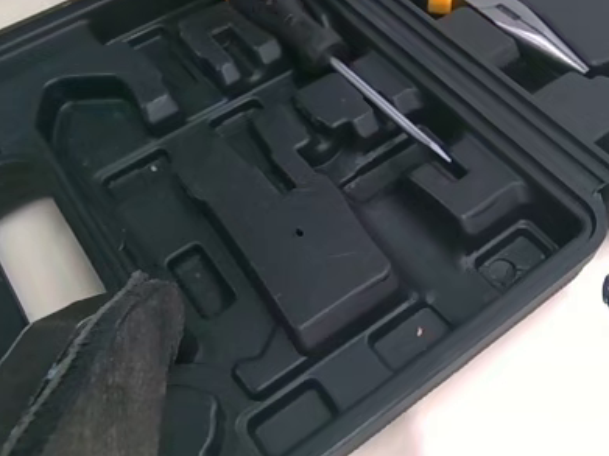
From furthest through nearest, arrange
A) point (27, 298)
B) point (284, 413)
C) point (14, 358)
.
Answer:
1. point (27, 298)
2. point (284, 413)
3. point (14, 358)

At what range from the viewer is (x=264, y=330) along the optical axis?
0.200 m

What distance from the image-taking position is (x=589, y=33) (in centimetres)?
24.3

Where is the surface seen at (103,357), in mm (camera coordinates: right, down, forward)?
(-22, 14, 70)

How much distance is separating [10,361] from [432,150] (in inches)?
7.23

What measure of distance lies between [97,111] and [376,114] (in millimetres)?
117

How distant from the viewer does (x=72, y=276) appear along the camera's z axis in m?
0.229

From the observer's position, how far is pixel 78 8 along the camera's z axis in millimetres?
280

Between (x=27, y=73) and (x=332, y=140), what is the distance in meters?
0.134

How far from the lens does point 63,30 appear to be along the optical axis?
0.280 meters

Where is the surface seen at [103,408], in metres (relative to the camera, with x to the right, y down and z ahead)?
(-0.022, 0.020, 0.069)

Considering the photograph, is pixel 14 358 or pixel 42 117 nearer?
pixel 14 358

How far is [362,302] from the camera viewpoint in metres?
0.197

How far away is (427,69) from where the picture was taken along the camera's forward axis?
23.9cm

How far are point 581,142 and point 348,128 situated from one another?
8.5 centimetres

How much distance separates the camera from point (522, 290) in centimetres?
18.2

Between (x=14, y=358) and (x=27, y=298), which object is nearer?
(x=14, y=358)

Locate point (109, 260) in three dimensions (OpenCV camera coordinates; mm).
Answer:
(-63, 11, 205)

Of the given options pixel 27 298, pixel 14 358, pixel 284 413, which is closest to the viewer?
pixel 14 358

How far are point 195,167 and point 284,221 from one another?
43 mm

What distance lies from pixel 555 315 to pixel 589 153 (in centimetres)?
5.8

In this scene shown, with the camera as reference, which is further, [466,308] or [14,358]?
[466,308]

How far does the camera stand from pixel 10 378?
66 mm
